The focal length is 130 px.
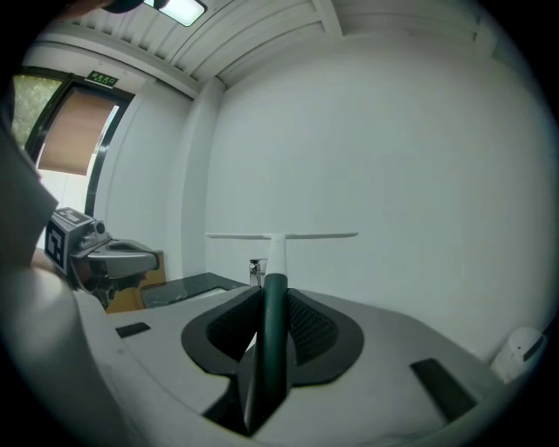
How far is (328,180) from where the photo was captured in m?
0.582

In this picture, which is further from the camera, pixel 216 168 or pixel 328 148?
pixel 216 168

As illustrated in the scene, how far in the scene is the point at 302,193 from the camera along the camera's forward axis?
0.634 m

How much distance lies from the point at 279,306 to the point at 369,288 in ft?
1.849

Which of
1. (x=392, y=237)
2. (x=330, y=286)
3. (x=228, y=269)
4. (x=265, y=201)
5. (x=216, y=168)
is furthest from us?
(x=216, y=168)

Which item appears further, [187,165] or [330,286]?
[187,165]

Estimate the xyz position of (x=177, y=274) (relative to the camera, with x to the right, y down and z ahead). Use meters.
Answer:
(-0.760, 0.393, 0.802)

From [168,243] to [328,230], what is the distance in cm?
119.1

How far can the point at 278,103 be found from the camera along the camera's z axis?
749 millimetres

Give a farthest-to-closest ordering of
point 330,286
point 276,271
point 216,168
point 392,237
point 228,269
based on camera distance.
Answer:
point 216,168 > point 228,269 > point 330,286 > point 392,237 > point 276,271

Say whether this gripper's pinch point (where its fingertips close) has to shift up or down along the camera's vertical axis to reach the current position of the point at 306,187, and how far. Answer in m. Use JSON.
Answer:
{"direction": "up", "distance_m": 0.224}

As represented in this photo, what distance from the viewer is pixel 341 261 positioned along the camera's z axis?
20.79 inches

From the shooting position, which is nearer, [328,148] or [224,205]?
[328,148]

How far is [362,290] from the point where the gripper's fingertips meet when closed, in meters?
0.564

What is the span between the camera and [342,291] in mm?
509

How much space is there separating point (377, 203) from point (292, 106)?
79.0cm

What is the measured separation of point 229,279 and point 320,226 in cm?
66.4

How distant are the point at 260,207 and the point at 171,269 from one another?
898 millimetres

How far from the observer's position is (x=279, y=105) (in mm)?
741

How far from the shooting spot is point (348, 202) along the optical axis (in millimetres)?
536

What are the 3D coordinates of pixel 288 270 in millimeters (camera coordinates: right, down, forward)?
(45, 242, 638)

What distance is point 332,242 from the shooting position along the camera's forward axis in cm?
55.5

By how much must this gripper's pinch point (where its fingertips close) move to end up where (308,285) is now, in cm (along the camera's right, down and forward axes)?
(14.5, 25.1, 47.6)

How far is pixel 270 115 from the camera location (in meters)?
0.766

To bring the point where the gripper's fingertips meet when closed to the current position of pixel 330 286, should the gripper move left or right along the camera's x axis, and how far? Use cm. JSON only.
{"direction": "right", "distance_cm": 23.5}

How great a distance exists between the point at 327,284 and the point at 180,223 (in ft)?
3.236

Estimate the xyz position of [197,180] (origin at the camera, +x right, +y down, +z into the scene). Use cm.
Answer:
(-64.4, -32.9, 91.6)
